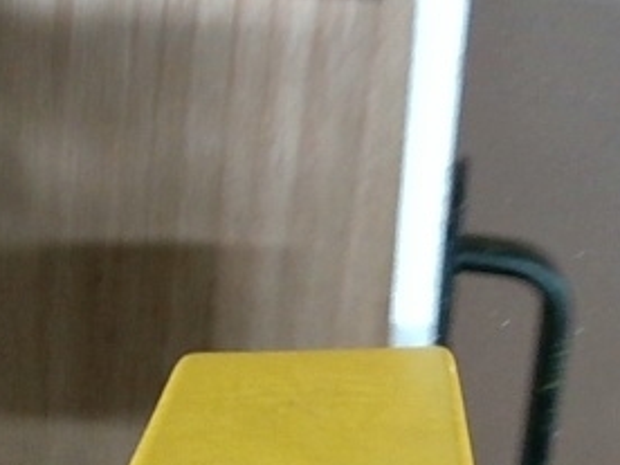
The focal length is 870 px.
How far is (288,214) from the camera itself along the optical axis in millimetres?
239

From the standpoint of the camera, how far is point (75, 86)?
24.0cm

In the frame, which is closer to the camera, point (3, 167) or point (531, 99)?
point (3, 167)

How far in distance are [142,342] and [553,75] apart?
197 mm

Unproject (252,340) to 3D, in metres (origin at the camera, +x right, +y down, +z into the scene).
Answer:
(-0.016, 0.030, 0.251)

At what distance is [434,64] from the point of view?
0.178 m

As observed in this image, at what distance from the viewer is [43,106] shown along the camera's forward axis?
0.243m

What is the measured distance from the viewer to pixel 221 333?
0.826 ft

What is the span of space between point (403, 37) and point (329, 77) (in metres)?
0.039

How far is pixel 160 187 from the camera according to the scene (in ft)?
0.800

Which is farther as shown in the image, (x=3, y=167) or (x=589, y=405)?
(x=589, y=405)

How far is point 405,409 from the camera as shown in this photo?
142mm

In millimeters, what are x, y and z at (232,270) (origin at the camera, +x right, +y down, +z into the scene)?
(-21, 10, 247)

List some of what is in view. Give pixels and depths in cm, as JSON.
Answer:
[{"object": "open drawer", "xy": [189, 194], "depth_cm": 24.3}]

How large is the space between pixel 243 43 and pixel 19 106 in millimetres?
66

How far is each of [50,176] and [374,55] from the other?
0.321ft

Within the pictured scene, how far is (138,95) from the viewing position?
0.237 m

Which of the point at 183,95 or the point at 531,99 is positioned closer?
the point at 183,95
